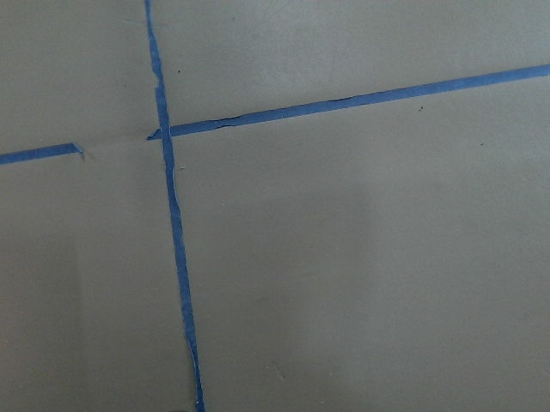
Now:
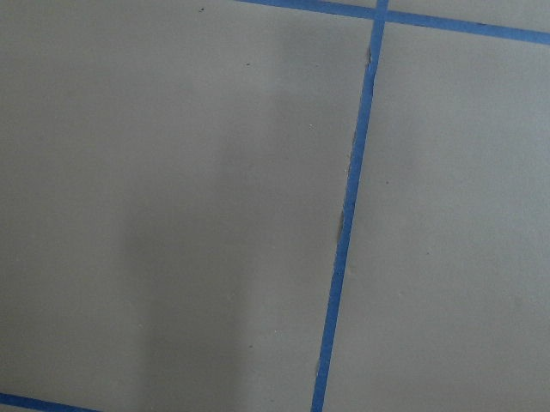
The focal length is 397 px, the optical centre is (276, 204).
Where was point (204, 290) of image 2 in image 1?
[517, 372]
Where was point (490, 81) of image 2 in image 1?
out of view
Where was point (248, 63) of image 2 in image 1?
[480, 143]
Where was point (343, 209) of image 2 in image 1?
out of view
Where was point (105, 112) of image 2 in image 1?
[360, 230]
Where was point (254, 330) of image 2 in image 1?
out of view
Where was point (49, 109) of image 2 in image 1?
[305, 244]
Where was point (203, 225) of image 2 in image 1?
[492, 308]
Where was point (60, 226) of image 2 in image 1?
[353, 354]
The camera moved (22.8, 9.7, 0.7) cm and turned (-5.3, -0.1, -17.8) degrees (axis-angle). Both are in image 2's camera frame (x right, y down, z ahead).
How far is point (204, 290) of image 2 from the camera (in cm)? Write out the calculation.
Same point in image 1: (517, 372)
Lens distortion: small
With the camera's turn undone = (517, 372) rotated by (5.3, 0.1, 17.8) degrees = (453, 393)
Shift in x = 453 − 204 = 249 px
Pixels from centre = 453 − 276 = 177 px
Depth = (focal length × move right − pixels from centre × move ahead) / shift = (397 × 22.8 − 177 × 0.7) / 249 = (9051.6 − 123.9) / 249 = 8927.7 / 249 = 35.9 cm
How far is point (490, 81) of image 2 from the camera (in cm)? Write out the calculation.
Same point in image 1: out of view, so can't triangulate
Depth by eye ≈ 34.7 cm
